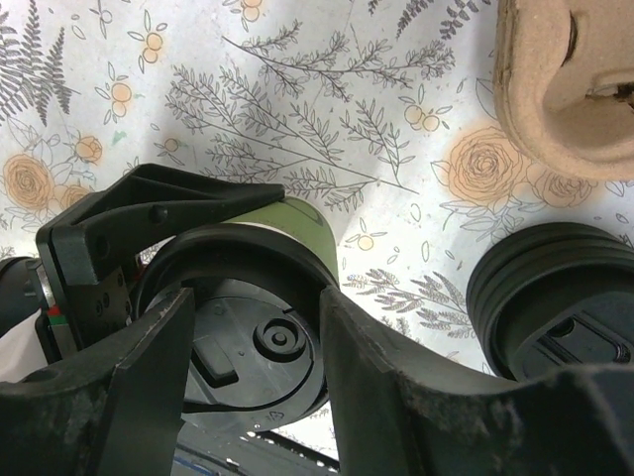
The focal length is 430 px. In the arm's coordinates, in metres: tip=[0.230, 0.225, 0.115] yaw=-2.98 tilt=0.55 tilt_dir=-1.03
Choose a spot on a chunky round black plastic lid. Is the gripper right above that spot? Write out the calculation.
Chunky round black plastic lid: at (570, 297)
Where the gripper would land: (255, 295)
Error right in the picture: about 0.129 m
Error up in the picture: about -0.021 m
Picture right, in the arm's axes = (cos(yaw), sin(yaw)) = (cos(-2.98), sin(-2.98)) = (-0.987, -0.161)
Picture up, in the arm's axes = (-sin(yaw), cos(yaw)) = (0.161, -0.987)
Move = error right * picture right + error up * picture up = 0.129 * (-0.987, -0.161) + (-0.021) * (0.161, -0.987) = (-0.131, 0.000) m
Target = tip + move = (0.230, 0.225) + (-0.131, 0.000) = (0.099, 0.225) m
Length of the move = sqrt((-0.131)^2 + 0.000^2) = 0.131 m
Lined up (within 0.02 m)? 0.131 >= 0.02, so no
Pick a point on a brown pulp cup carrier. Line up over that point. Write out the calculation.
Brown pulp cup carrier: at (584, 54)
Where the gripper would land: (255, 295)
Error right in the picture: about 0.124 m
Error up in the picture: about 0.080 m
Picture right, in the arm's axes = (cos(yaw), sin(yaw)) = (cos(-2.98), sin(-2.98)) = (-0.987, -0.161)
Picture up, in the arm's axes = (-sin(yaw), cos(yaw)) = (0.161, -0.987)
Move = error right * picture right + error up * picture up = 0.124 * (-0.987, -0.161) + 0.080 * (0.161, -0.987) = (-0.110, -0.099) m
Target = tip + move = (0.230, 0.225) + (-0.110, -0.099) = (0.120, 0.126) m
Length of the move = sqrt((-0.110)^2 + (-0.099)^2) = 0.148 m
Already lined up (within 0.02 m)? 0.148 >= 0.02, so no
